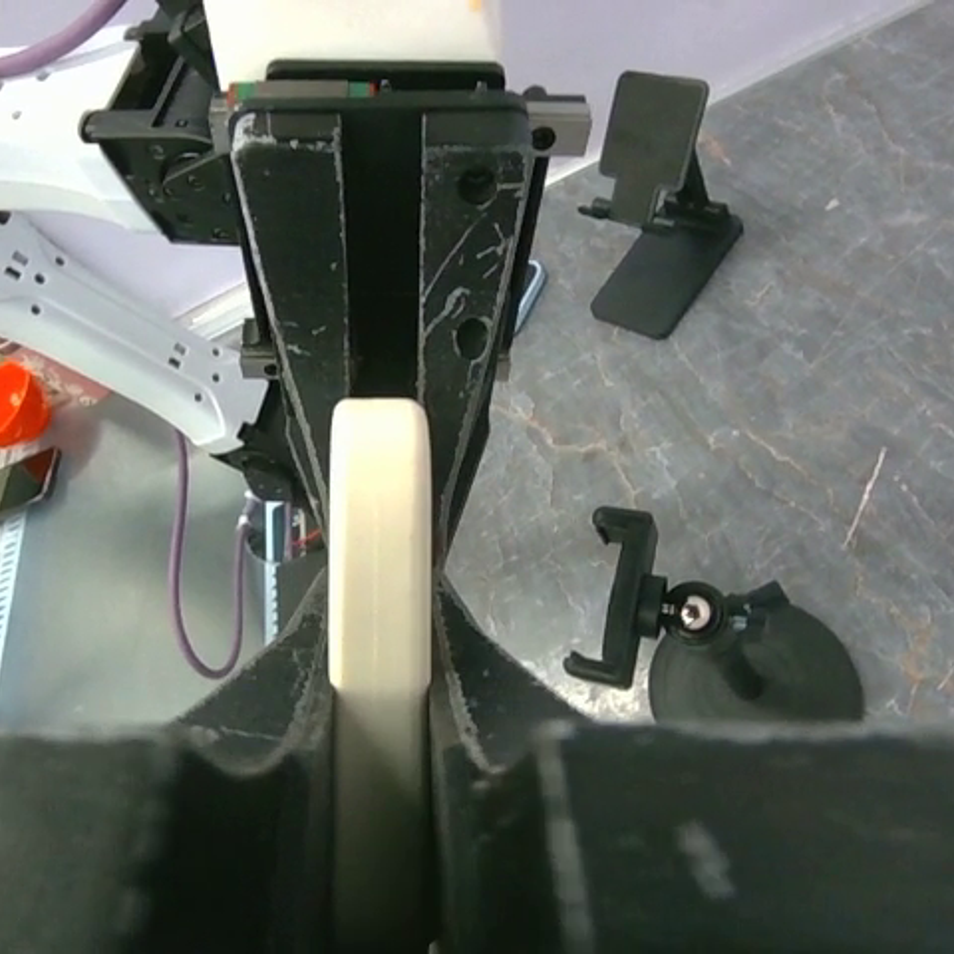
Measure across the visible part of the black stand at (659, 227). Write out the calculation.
Real size ≈ 17.3 cm
Endpoints: (629, 329), (702, 83)
Apparent size = √((702 - 629)² + (329 - 83)²) = 257 px
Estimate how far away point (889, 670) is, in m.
0.420
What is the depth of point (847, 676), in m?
0.422
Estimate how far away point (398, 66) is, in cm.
15.4
